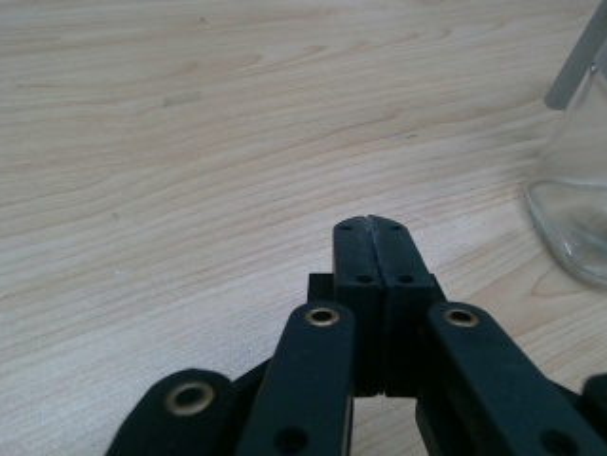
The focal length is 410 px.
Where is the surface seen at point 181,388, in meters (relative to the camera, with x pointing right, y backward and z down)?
(-0.018, -0.060, 0.023)

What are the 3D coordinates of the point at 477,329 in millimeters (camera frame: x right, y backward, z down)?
(30, -69, 17)

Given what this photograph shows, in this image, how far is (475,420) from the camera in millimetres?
55

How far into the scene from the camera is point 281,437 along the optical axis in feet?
0.165

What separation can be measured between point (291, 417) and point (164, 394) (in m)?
0.019

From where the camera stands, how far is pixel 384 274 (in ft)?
0.279

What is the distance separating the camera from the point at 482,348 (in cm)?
6.4

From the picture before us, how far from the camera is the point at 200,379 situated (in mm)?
62

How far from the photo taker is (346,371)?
6.0 cm

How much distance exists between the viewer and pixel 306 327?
0.071m

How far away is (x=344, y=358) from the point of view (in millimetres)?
64

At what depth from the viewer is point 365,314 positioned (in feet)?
0.272

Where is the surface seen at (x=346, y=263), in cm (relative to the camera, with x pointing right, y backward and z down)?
(1.0, -9.1, 0.8)
